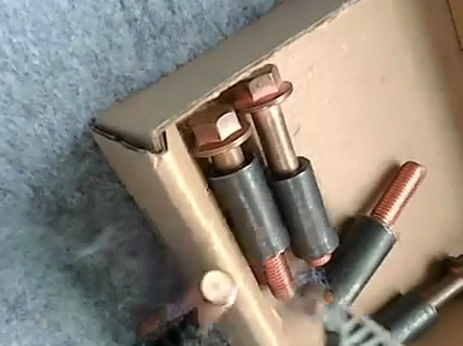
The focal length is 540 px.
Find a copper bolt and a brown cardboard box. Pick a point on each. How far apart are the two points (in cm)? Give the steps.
Copper bolt: pixel (410, 174), depth ≈ 20.8 cm
Brown cardboard box: pixel (452, 65), depth ≈ 21.6 cm
Offset across the image ≈ 4.8 cm
Depth offset = 21.6 − 20.8 = 0.8 cm
Straight-line distance = √(offset across the image² + depth offset²) = √(4.8² + 0.8²) = 4.9 cm
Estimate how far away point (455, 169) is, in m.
0.23
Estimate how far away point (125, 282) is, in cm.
17.8
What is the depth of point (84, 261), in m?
0.17
